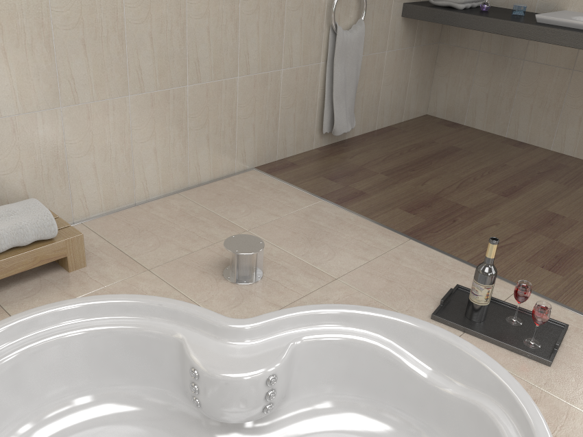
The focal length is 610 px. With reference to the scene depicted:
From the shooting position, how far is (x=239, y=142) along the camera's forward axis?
3.10 meters

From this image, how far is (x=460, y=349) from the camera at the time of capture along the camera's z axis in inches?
76.8

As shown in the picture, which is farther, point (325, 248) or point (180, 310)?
point (325, 248)

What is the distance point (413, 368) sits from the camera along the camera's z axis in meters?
2.05

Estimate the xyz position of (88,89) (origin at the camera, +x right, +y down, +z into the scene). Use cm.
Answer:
(-80, -51, 238)

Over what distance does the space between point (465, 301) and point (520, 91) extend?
2.14 metres

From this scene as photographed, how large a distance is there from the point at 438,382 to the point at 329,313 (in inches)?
16.6

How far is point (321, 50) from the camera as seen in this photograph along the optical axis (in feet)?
10.8

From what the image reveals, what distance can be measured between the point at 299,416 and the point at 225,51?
1659 millimetres

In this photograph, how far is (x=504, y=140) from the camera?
3.94 meters

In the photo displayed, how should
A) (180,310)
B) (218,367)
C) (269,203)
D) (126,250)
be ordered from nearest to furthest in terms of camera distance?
(218,367) → (180,310) → (126,250) → (269,203)

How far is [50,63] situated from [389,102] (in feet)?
7.57

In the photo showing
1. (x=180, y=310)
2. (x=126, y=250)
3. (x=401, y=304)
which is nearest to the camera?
(x=180, y=310)

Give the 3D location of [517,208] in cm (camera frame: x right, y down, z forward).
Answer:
(111, -5, 299)

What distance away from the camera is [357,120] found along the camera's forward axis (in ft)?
12.4

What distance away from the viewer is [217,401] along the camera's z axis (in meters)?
1.90

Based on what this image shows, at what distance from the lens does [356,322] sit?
2.10 meters

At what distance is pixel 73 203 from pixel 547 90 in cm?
284

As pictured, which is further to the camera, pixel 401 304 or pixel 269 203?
pixel 269 203

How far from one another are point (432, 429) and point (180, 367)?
0.88 metres

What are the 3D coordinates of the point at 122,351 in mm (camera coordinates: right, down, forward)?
(-580, 455, 2074)

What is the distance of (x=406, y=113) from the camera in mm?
4160
